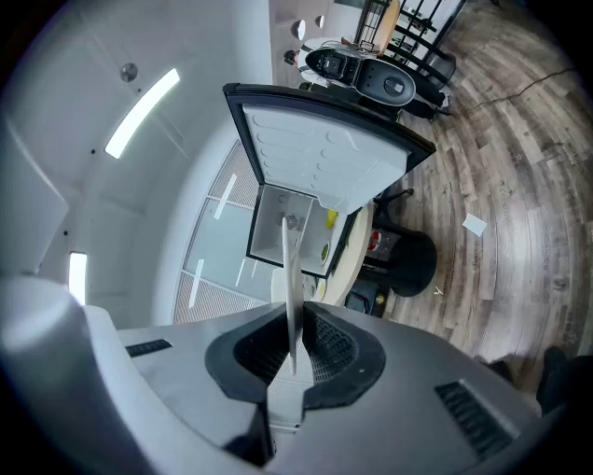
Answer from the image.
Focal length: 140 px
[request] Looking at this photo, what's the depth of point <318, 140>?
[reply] 294 millimeters
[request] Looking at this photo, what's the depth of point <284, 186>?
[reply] 551 millimeters
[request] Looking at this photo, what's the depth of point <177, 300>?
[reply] 1613 millimeters
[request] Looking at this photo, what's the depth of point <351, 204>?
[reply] 506 millimeters
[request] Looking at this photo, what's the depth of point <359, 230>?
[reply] 579 millimeters
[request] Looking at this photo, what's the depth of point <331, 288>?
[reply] 708 millimeters
